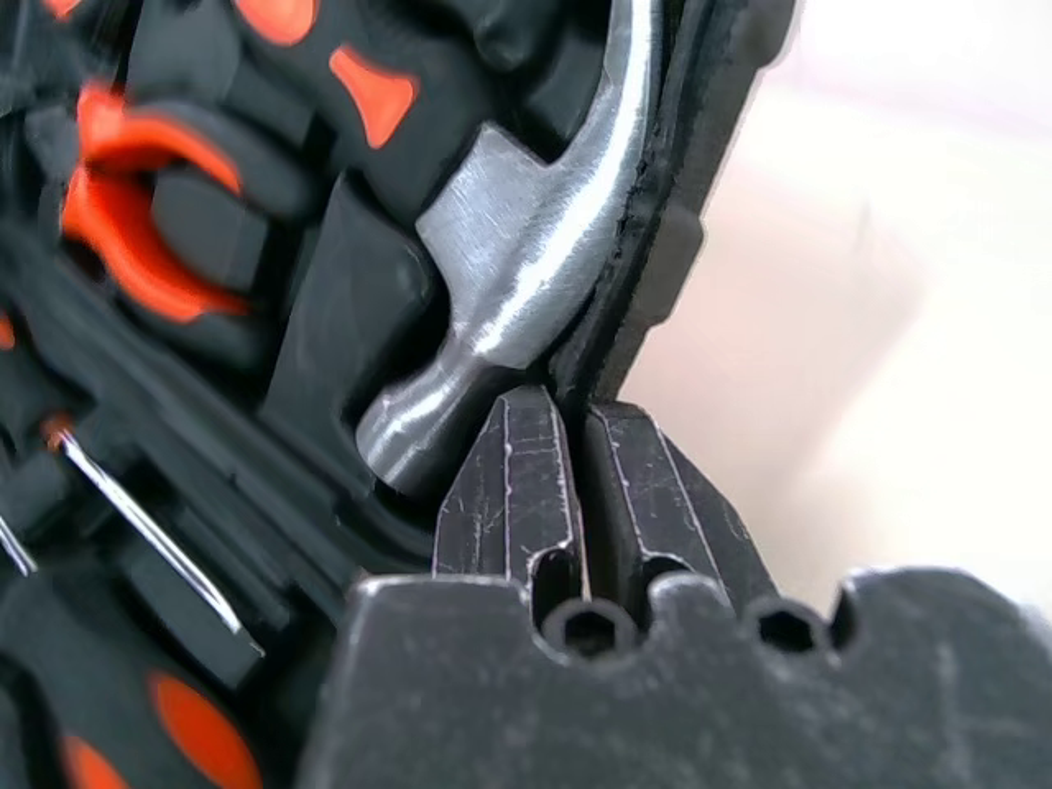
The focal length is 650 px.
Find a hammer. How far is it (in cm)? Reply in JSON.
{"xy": [526, 280], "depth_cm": 8.6}
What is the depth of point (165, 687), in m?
0.096
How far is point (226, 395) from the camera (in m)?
0.118
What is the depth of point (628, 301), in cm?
8.2
